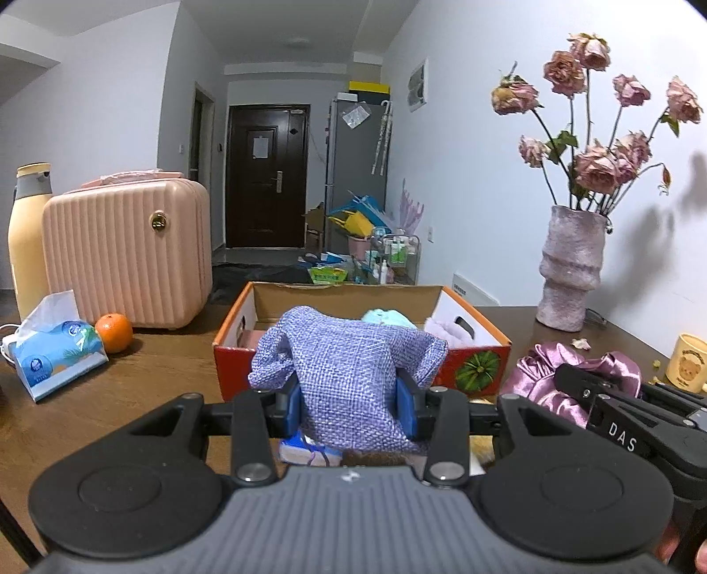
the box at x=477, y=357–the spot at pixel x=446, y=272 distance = 1413 millimeters.
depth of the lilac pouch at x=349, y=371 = 129 millimeters.
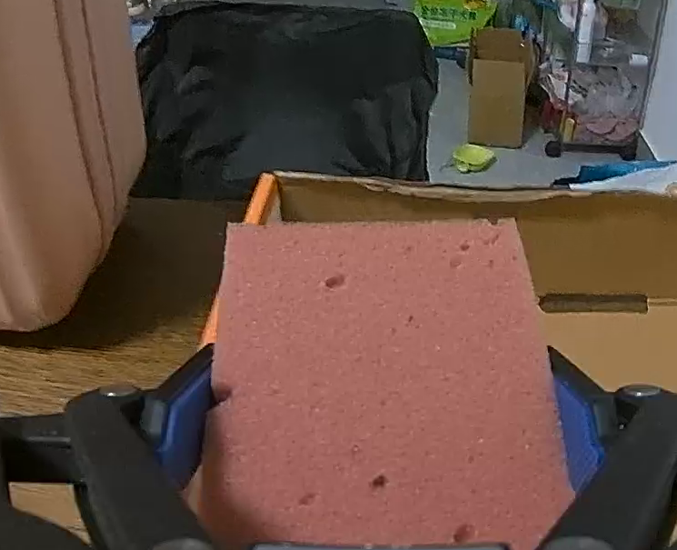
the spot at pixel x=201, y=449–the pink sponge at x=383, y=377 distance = 36 millimeters.
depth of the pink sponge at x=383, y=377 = 127 millimeters.
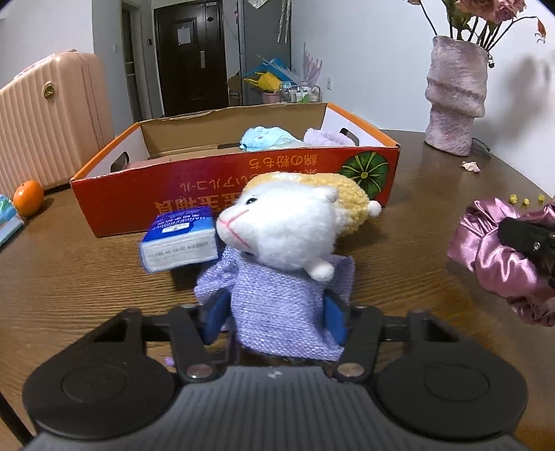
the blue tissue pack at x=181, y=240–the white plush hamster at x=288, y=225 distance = 78 millimeters.
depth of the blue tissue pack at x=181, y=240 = 161 millimeters.
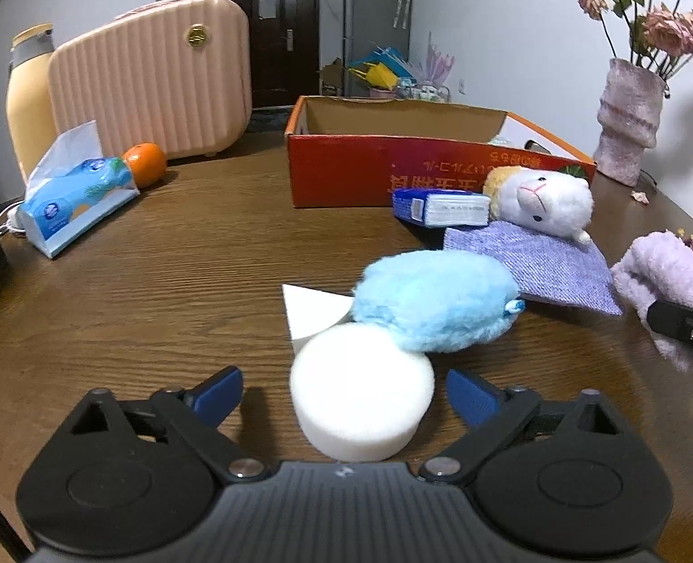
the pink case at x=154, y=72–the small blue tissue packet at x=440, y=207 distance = 392 millimeters.
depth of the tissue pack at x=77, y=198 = 255 millimeters.
